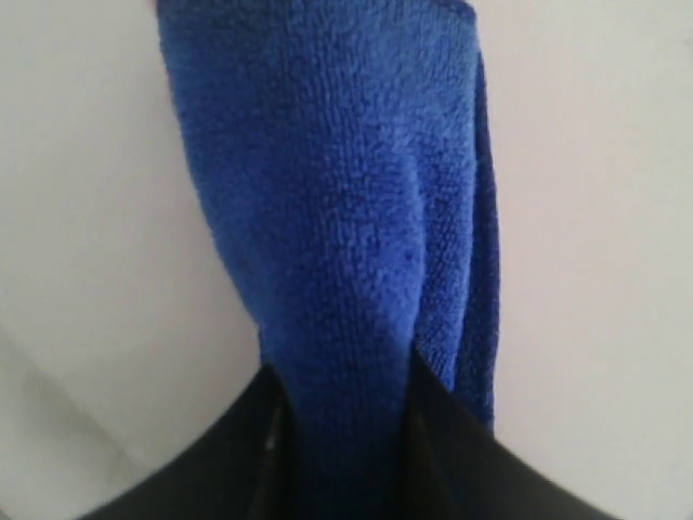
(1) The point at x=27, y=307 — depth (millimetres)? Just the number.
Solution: 124
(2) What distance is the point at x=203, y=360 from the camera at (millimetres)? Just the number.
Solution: 132
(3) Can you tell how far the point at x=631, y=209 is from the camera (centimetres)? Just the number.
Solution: 15.2
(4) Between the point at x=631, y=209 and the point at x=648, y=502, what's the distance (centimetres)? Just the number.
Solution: 8.6
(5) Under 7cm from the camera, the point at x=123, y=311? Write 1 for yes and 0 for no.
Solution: 0
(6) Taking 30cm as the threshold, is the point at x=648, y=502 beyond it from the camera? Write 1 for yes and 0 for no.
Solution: 0
